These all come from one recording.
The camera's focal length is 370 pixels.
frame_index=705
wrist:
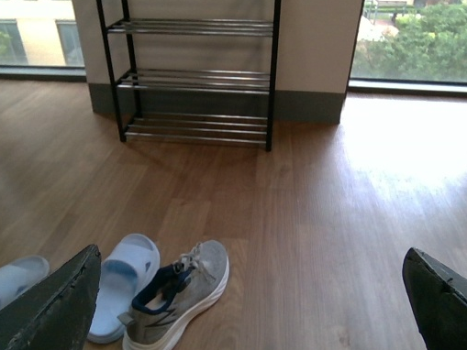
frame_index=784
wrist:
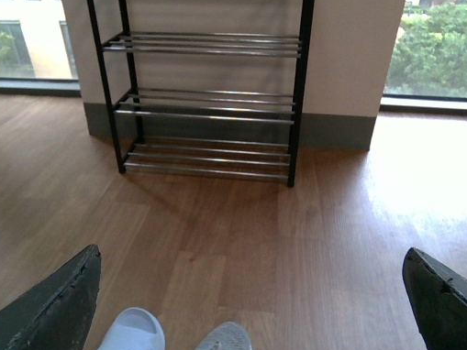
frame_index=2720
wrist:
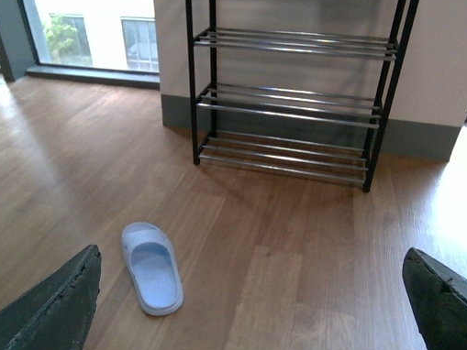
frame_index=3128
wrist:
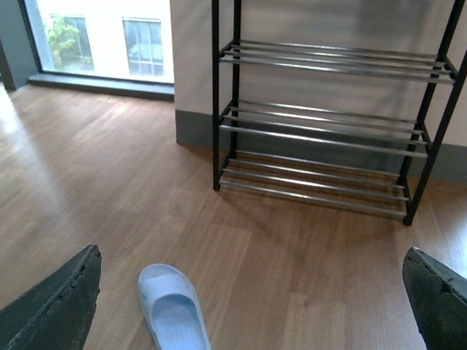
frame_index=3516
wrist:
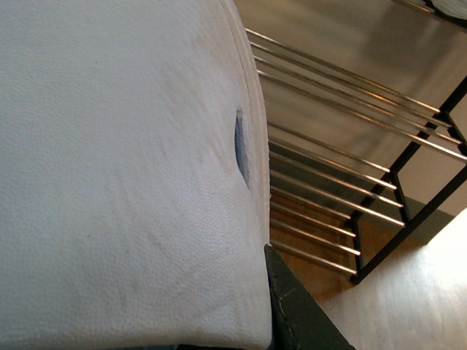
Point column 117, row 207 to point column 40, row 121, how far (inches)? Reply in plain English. They're about 0.8 inches apart.
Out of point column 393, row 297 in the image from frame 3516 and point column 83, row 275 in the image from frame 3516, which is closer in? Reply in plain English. point column 83, row 275 in the image from frame 3516
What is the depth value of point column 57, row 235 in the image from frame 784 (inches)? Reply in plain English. About 32.6 inches.
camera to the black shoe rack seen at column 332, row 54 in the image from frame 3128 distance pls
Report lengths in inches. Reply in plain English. I'd estimate 38.1 inches.
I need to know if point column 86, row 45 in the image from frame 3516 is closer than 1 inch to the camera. no
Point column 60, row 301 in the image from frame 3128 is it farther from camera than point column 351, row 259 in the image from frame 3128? no
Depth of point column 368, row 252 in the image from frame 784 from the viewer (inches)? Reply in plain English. I'd say 31.9 inches.
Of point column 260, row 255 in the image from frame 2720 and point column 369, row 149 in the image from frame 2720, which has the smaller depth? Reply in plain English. Should be point column 260, row 255 in the image from frame 2720.
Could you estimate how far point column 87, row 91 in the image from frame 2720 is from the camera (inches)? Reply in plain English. 64.0 inches, roughly.
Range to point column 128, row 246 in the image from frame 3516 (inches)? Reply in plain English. About 2.3 inches.
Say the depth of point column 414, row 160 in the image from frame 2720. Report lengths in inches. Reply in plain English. The depth is 46.3 inches.
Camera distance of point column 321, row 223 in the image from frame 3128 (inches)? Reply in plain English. Maybe 35.3 inches.
